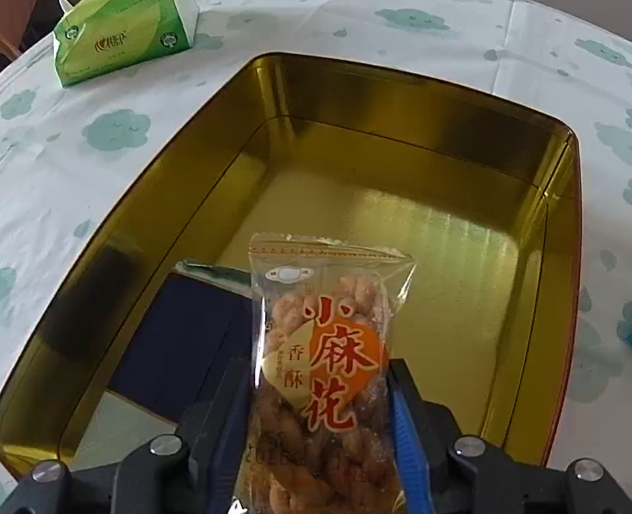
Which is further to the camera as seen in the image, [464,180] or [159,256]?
[464,180]

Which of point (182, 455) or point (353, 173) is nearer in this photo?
point (182, 455)

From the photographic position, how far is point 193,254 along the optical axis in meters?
0.196

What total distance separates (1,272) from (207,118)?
16.8 centimetres

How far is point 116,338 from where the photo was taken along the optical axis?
170mm

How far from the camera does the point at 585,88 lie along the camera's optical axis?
25.8 centimetres

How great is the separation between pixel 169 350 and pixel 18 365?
6.2cm

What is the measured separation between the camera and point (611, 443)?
0.130 m

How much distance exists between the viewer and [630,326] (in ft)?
0.514

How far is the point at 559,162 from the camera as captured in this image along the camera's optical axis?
0.171 metres

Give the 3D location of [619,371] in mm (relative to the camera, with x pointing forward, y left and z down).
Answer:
(147, -142, 53)

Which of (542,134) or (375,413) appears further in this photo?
(542,134)

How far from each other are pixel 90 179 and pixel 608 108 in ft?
1.263

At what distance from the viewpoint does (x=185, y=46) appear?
0.310m

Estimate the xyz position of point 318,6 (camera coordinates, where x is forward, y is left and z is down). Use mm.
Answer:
(342, -3, -242)

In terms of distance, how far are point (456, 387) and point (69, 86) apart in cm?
39.7

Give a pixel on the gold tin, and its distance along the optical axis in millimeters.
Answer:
[543, 225], 190 millimeters

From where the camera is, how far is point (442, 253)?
188 millimetres
